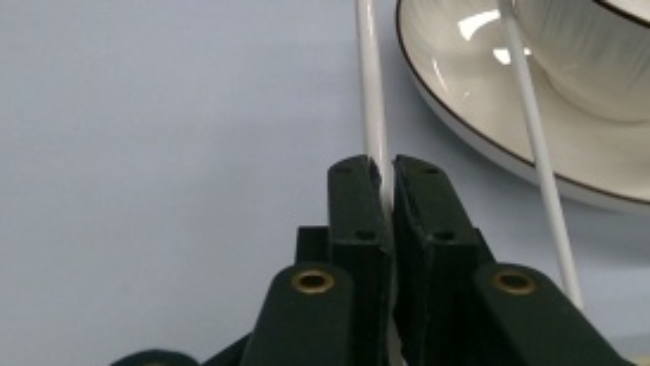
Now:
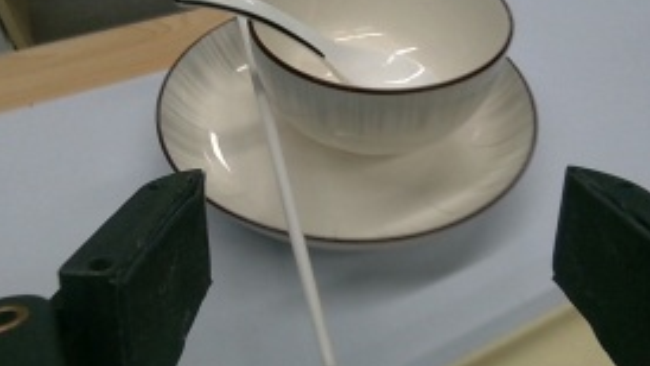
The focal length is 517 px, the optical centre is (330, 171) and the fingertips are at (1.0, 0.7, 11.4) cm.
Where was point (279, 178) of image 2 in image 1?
[526, 106]
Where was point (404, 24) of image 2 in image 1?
out of view
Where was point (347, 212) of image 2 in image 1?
[572, 166]
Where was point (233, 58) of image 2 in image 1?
out of view
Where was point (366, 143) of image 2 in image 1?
[626, 99]
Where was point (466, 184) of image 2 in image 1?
out of view
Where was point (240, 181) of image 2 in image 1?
[458, 103]
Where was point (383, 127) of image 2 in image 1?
out of view
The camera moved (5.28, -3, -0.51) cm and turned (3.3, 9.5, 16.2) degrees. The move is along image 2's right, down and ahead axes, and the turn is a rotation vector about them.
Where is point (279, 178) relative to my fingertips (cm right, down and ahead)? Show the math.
Same point in image 1: (526, 106)
Lens distortion: small
With the camera's turn undone = (526, 106) rotated by (-3.3, -9.5, -16.2) degrees = (413, 100)
Disparity in x = 413 − 279 = 134 px
Pixels from centre = 413 − 330 = 83 px
Depth = (focal length × move right − pixels from centre × move ahead) / disparity = (517 × 5.28 − 83 × (-0.51)) / 134 = (2729.76 − (-42.33)) / 134 = 2772.09 / 134 = 20.7 cm
Right of the camera = (x − centre x) × depth / focal length = (279 − 330) × 20.7 / 517 = -2.0 cm
Down from the camera = (y − centre y) × depth / focal length = (178 − 171) × 20.7 / 517 = 0.3 cm
From the fingertips = (right, down, depth) − fingertips = (-2.0, 0.3, 20.7) − (1.0, 0.7, 11.4) = (-3.0, -0.4, 9.3) cm
Would closing now pinch that exact spot? no
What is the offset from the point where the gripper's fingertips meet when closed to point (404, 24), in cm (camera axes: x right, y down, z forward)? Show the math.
Same point in image 1: out of view, so can't triangulate
Depth by eye ≈ 26.3 cm
Right of the camera = (x − centre x) × depth / focal length = (404 − 330) × 26.3 / 517 = 3.8 cm
Down from the camera = (y − centre y) × depth / focal length = (24 − 171) × 26.3 / 517 = -7.5 cm
From the fingertips = (right, down, depth) − fingertips = (3.8, -7.5, 26.3) − (1.0, 0.7, 11.4) = (2.8, -8.2, 14.9) cm
Would closing now pinch that exact spot? no
